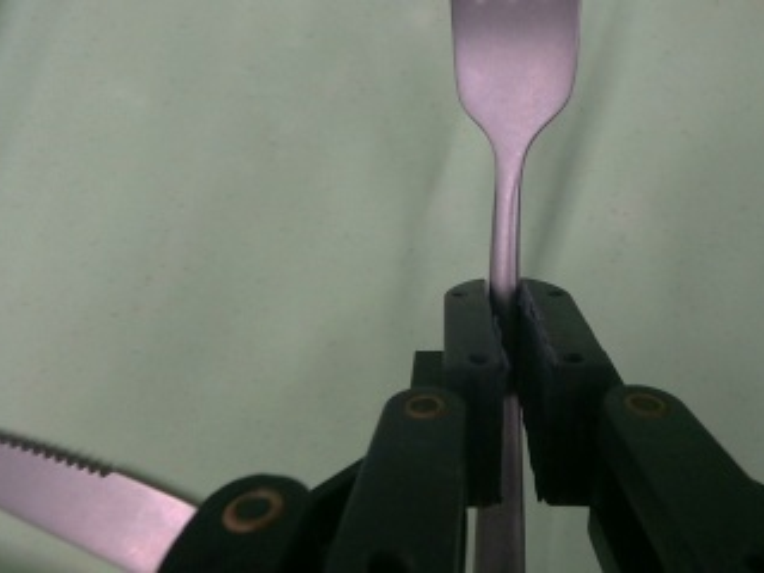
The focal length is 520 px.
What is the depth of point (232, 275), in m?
0.138
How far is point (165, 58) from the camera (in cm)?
13.9
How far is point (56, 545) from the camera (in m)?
0.135
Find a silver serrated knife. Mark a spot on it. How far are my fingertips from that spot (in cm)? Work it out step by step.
Where the fingertips would meet: pixel (504, 321), depth ≈ 11.4 cm
Silver serrated knife: pixel (51, 485), depth ≈ 13.6 cm
Forward = object depth − fingertip depth = 13.6 − 11.4 = 2.2 cm
Right of the fingertips ≈ -11.8 cm
Down from the fingertips ≈ 4.5 cm
Straight-line distance = √(forward² + right² + down²) = √(2.2² + (-11.8)² + 4.5²) = 12.8 cm
